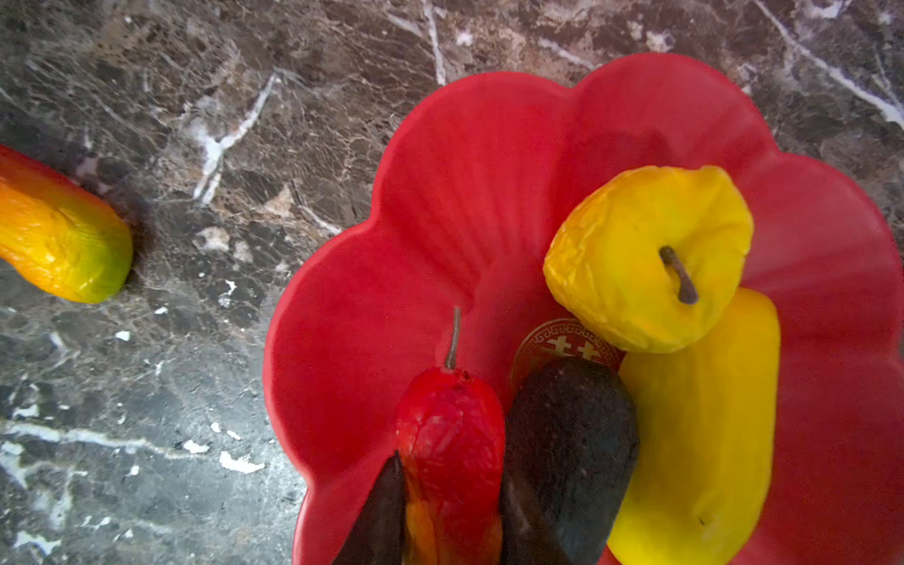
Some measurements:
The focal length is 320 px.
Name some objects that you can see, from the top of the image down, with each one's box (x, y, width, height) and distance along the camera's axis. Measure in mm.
- red bowl: [264, 54, 640, 511], 142 mm
- yellow mango: [543, 166, 210, 187], 109 mm
- yellow mango: [608, 288, 172, 277], 117 mm
- dark avocado: [505, 357, 134, 208], 117 mm

